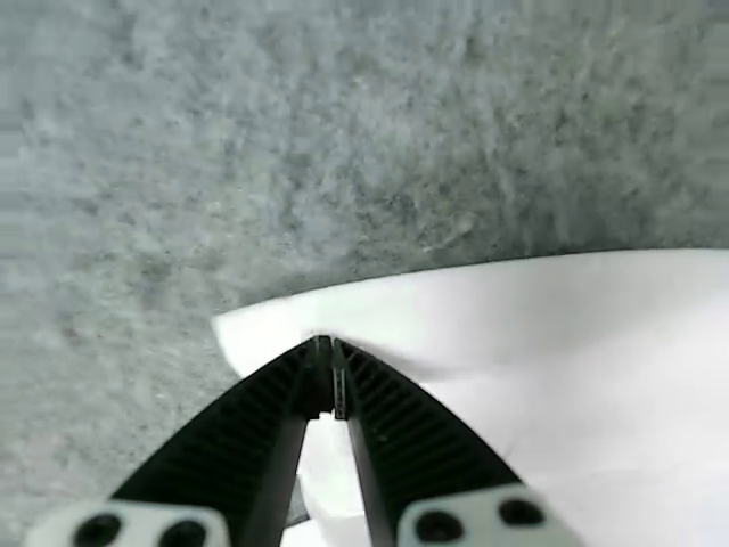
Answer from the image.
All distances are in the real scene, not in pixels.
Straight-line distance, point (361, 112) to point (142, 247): 6.3 cm.
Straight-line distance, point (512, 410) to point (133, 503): 10.3 cm.
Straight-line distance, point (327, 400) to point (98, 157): 7.6 cm.
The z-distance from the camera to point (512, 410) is 14.5 cm.
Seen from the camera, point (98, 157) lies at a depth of 11.8 cm.
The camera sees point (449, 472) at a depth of 8.6 cm.
